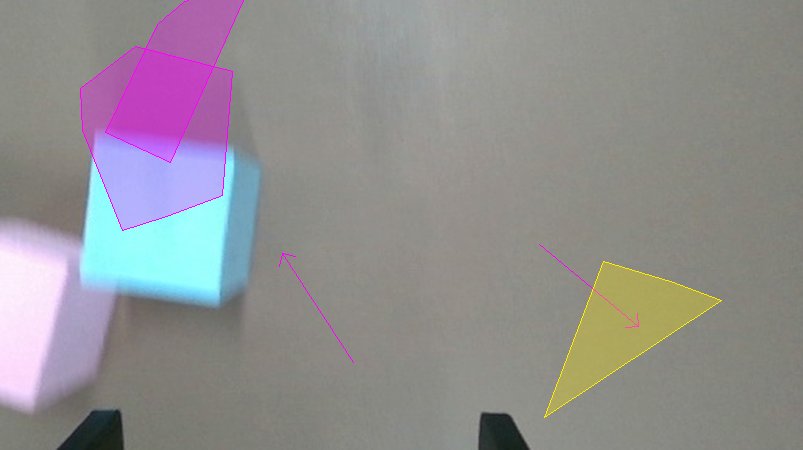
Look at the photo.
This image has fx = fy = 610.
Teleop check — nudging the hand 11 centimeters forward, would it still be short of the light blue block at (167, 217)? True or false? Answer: false
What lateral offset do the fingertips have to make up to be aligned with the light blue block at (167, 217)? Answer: From here, 5.9 centimeters left.
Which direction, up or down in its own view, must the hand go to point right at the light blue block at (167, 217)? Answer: Needs to go up.
